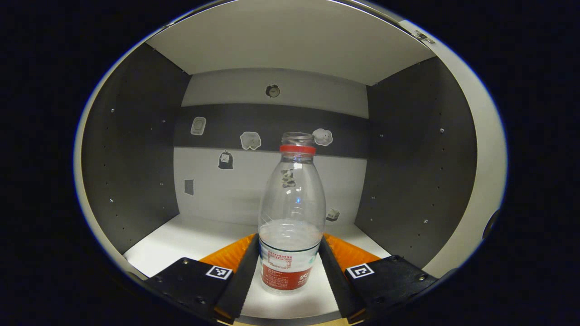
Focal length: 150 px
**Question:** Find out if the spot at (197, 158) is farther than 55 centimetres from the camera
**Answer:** No

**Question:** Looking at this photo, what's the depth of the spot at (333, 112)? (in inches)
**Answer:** 12.0 inches

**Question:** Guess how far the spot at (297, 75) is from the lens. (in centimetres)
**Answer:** 28.6 centimetres

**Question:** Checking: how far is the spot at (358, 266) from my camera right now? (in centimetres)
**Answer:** 6.8 centimetres

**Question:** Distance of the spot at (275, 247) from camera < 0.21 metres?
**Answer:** Yes

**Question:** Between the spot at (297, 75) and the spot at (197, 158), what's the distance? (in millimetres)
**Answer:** 326 millimetres

